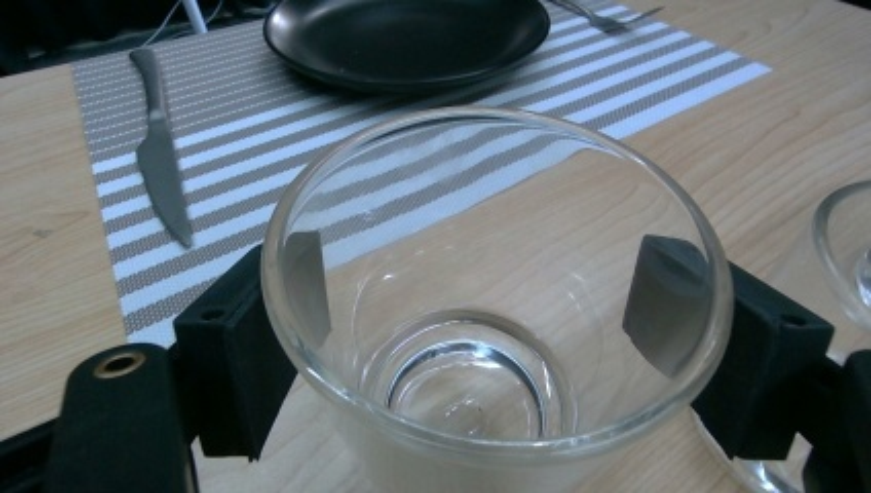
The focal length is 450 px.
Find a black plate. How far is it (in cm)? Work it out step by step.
Location: (370, 46)
Opposite edges: (270, 46), (537, 46)
Size in the image = 537 − 270 = 267 px
Actual size ≈ 18.5 cm
Distance = focal length × actual size / size in the image = 450 × 18.5 / 267 = 31.2 cm
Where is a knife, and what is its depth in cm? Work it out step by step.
Location: (155, 150)
Opposite edges: (135, 154), (173, 146)
Size in the image = √((173 − 135)² + (154 − 146)²) = 39 px
Actual size ≈ 2.2 cm
Distance = focal length × actual size / size in the image = 450 × 2.2 / 39 = 25.4 cm
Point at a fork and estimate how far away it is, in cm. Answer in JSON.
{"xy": [609, 25], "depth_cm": 38.7}
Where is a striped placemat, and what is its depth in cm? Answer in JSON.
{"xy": [257, 120], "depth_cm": 29.1}
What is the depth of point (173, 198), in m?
0.239
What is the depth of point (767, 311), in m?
0.068
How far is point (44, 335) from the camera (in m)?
0.186
